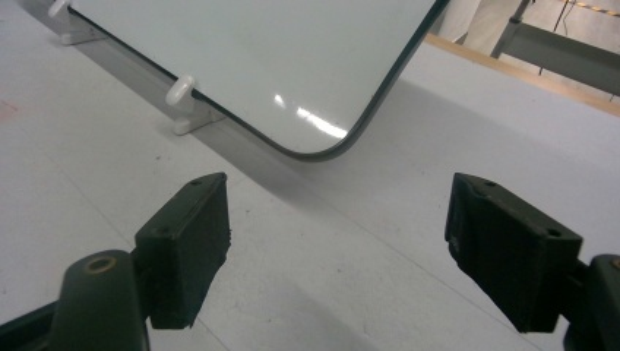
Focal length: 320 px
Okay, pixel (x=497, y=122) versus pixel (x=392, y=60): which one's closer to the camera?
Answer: Pixel (x=392, y=60).
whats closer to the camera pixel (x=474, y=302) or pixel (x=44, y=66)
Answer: Pixel (x=474, y=302).
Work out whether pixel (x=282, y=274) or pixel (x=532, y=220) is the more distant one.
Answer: Pixel (x=282, y=274).
